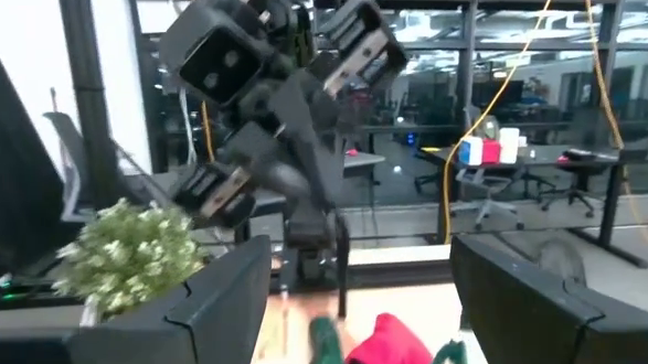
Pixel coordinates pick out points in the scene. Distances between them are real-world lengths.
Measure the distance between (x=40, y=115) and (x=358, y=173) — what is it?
2.988 metres

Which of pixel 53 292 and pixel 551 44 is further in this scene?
pixel 551 44

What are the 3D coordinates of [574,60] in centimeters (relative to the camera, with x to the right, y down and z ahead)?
(265.4, -129.1, 369.8)

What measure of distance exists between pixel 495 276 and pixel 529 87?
4.431m

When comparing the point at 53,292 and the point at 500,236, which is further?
the point at 500,236

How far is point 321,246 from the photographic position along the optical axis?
2.275ft

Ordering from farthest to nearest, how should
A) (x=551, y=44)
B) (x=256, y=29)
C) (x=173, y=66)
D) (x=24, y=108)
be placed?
(x=551, y=44)
(x=24, y=108)
(x=256, y=29)
(x=173, y=66)

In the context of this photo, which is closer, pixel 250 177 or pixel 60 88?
pixel 250 177

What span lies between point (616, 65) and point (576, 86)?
606 millimetres

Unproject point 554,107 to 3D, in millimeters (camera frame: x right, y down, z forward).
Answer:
(2518, -811, 3819)

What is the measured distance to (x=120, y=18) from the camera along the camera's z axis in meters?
3.105

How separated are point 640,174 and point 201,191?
534.5 centimetres

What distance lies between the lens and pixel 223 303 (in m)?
0.070

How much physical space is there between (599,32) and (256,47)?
4.716 metres

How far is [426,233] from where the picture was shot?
320.9 centimetres

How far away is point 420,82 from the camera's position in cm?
380.2

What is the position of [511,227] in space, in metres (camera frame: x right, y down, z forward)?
(1.734, 0.425, 3.243)

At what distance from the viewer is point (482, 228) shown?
3231mm

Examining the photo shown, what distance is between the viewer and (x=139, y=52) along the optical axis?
3.287 m

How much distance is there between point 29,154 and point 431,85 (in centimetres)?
362.8

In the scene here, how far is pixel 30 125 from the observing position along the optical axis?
2.814 m

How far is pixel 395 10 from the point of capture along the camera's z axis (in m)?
3.471

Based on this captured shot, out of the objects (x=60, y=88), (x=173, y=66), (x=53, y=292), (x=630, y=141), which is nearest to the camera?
(x=173, y=66)
